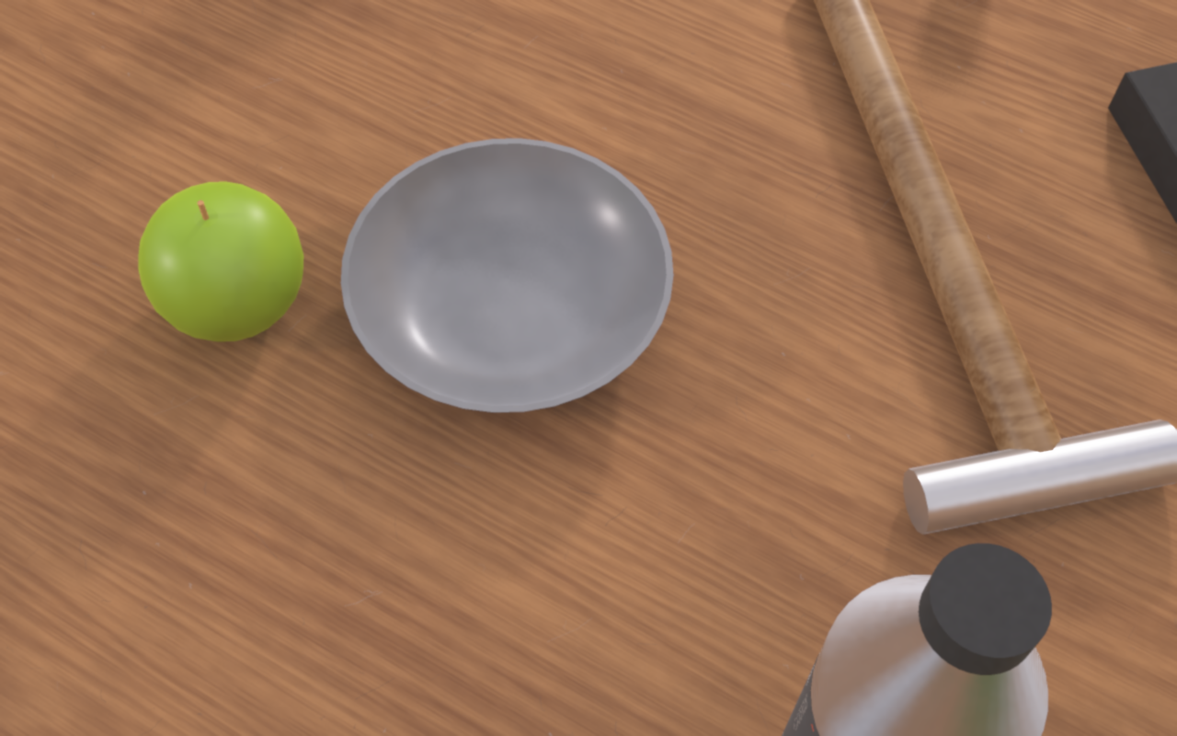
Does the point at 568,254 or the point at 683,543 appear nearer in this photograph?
the point at 683,543

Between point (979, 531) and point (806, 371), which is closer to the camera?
point (979, 531)

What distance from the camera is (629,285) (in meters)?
0.627

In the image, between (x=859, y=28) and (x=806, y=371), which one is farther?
(x=859, y=28)

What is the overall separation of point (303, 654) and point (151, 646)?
60 mm

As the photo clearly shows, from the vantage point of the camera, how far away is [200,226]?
577 mm

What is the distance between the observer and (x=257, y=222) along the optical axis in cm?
58.5

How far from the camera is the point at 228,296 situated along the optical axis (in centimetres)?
57.9

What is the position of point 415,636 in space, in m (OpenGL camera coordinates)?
(-0.068, -0.105, -0.556)

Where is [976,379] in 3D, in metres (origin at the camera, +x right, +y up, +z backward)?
(0.164, -0.005, -0.601)

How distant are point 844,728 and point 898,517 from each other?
0.669ft

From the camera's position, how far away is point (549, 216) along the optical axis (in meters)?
0.651

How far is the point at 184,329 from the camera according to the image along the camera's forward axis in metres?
0.594

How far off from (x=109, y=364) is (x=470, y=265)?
163mm

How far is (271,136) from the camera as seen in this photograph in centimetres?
68.3

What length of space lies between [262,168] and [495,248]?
12.2cm

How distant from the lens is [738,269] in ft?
2.123
